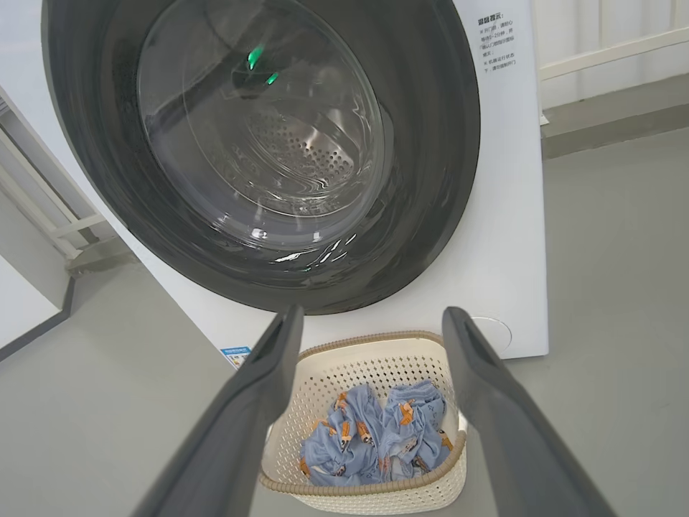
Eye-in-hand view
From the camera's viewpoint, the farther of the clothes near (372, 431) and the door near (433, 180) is the clothes.
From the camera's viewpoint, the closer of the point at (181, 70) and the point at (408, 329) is the point at (181, 70).
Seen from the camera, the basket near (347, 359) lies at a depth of 0.577 m.
